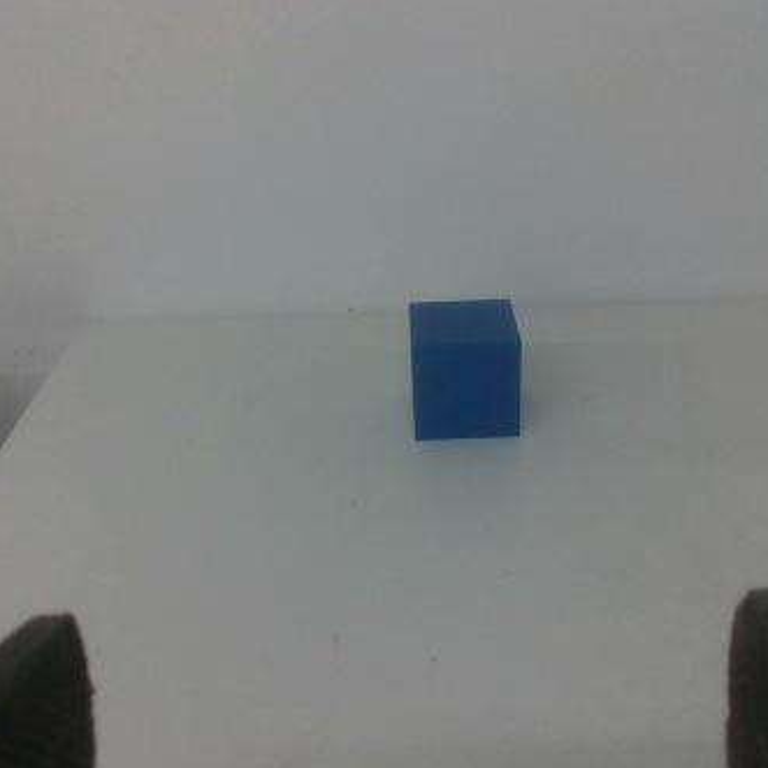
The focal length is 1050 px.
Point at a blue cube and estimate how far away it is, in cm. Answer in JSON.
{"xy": [465, 330], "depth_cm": 49.3}
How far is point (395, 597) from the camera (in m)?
0.400
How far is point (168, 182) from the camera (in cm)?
61.5
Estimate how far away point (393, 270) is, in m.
0.633
